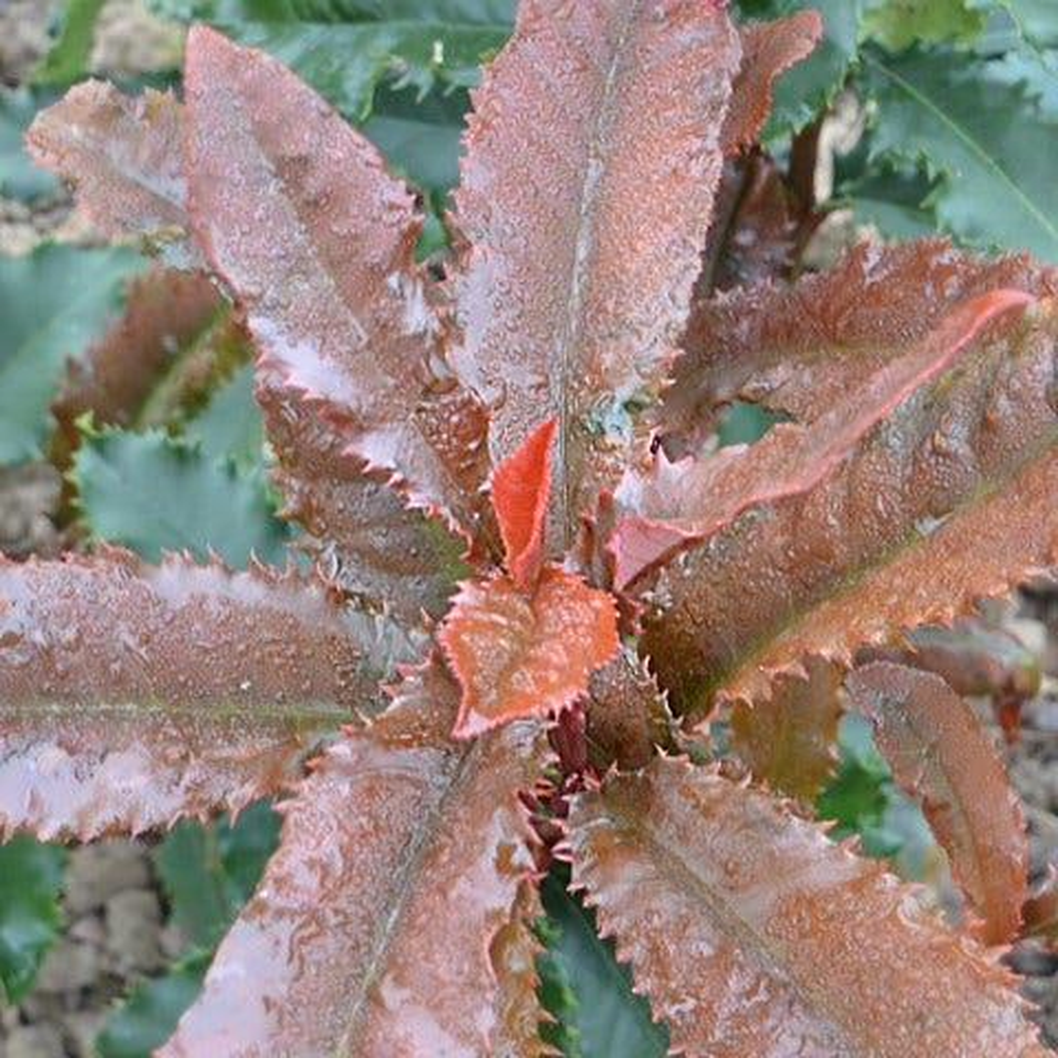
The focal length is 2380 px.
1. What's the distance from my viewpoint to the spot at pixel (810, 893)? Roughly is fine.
About 13 inches from the camera.
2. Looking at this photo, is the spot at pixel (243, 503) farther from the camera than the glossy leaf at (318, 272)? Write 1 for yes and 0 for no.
1
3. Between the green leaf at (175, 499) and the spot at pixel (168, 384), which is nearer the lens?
The green leaf at (175, 499) is the nearer one.
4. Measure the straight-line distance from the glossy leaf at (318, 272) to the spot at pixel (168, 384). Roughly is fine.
Close to 7 inches.
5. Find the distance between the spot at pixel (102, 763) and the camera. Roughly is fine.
14 inches, roughly.
